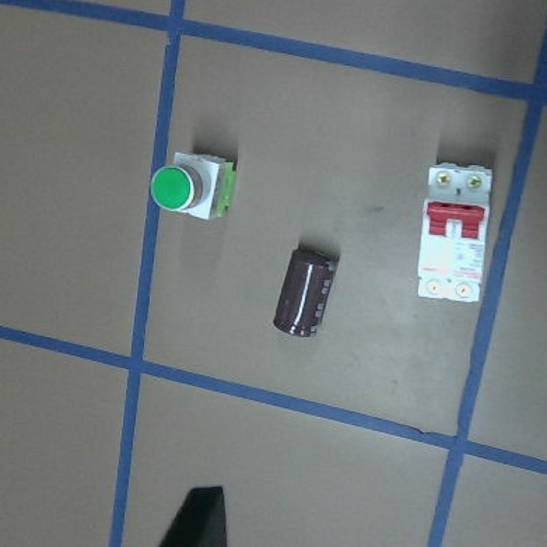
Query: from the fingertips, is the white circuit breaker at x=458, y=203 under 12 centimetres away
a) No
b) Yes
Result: a
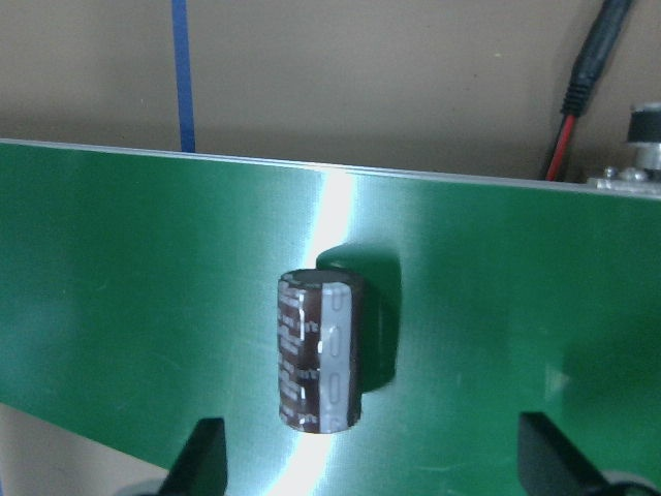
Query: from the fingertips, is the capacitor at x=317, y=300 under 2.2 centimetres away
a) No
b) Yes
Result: a
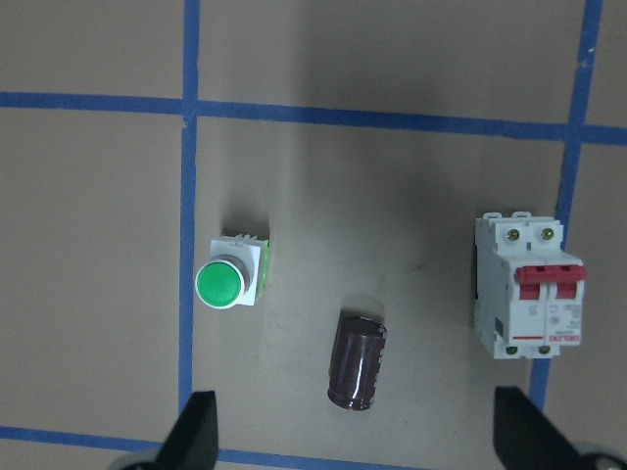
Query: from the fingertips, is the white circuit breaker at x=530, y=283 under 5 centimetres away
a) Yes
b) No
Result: b
